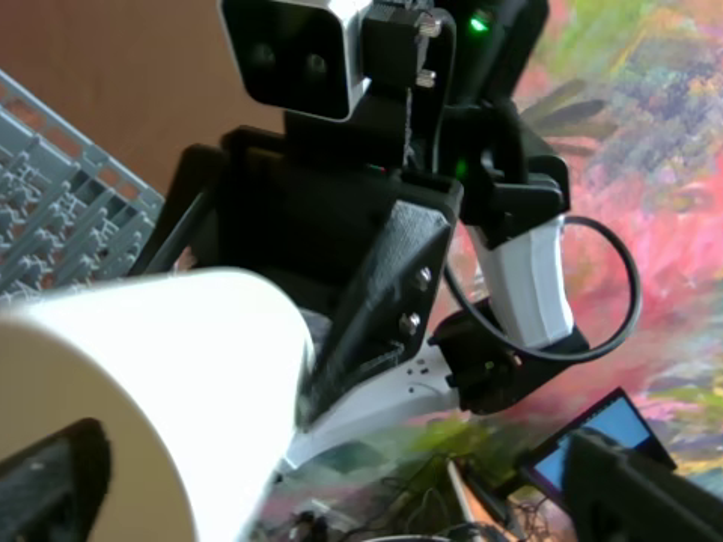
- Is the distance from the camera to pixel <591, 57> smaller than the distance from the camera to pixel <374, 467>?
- yes
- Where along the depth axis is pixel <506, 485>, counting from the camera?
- 59.3 in
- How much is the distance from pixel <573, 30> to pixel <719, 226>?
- 24.5 in
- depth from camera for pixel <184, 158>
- 7.4 in
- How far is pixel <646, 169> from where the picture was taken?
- 40.8 in
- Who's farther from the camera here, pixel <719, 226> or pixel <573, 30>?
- pixel <719, 226>
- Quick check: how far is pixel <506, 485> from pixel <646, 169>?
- 39.2 in
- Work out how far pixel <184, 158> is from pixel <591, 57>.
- 35.9 in
